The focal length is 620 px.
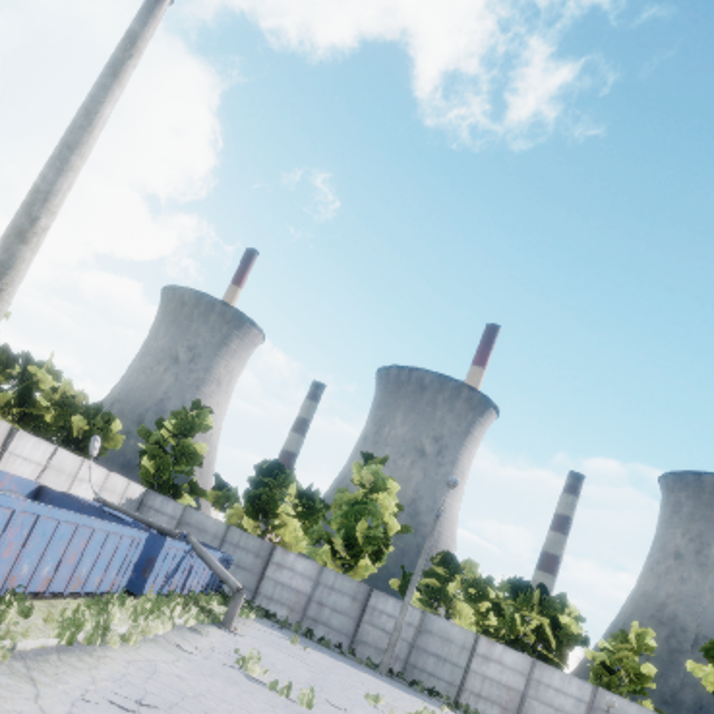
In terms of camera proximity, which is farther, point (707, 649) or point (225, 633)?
point (707, 649)

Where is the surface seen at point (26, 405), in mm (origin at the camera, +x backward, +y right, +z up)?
(-22819, -13215, -1959)

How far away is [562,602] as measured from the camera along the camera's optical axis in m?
37.5

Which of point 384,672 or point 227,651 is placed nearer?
point 227,651

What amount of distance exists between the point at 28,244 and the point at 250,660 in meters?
14.2

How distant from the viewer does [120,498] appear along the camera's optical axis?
32211 mm

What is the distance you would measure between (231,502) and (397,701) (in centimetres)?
1879

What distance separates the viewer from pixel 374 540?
33.7m

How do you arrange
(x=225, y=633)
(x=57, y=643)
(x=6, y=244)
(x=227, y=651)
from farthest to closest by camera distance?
(x=225, y=633) → (x=227, y=651) → (x=57, y=643) → (x=6, y=244)

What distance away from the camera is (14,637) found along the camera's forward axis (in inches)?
392

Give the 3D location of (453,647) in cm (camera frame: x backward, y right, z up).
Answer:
(-3238, 481, -1522)

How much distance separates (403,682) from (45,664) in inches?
983

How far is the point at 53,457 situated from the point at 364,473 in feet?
60.4

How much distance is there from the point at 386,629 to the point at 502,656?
19.4 ft

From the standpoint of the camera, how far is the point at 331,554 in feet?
115

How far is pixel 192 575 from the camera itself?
82.7 feet

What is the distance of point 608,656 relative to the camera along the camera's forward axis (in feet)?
123

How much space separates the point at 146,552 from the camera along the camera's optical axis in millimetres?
20315

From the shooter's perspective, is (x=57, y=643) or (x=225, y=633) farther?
(x=225, y=633)

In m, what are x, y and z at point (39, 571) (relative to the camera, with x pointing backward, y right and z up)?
(-13.28, -7.48, -5.08)

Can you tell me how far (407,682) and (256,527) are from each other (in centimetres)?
1449

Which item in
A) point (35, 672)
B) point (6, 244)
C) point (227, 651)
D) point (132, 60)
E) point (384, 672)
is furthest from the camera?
point (384, 672)

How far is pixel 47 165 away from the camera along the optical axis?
241 inches
